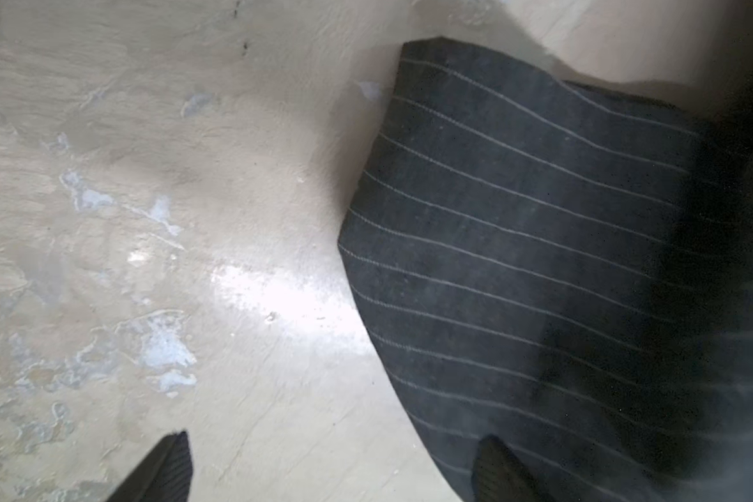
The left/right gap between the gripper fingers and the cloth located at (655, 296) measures 0.12 meters right.
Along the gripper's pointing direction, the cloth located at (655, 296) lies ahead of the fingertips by 0.07 meters.
